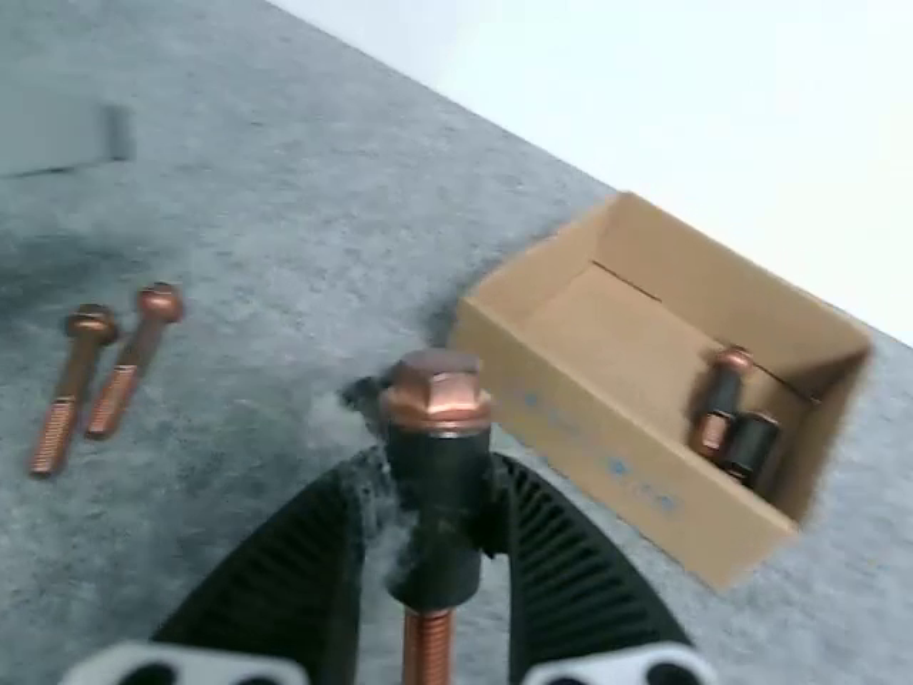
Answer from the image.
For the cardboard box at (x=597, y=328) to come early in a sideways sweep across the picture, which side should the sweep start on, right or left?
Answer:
right
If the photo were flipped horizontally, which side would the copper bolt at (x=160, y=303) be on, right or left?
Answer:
right
